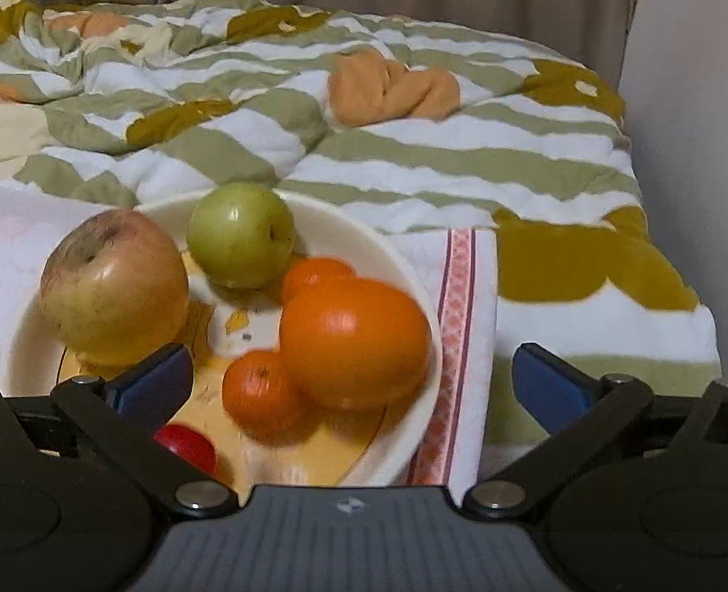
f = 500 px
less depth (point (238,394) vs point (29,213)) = point (238,394)
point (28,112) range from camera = 685 mm
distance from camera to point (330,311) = 188 mm
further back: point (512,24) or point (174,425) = point (512,24)
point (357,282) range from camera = 198 mm
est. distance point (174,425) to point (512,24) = 1327 mm
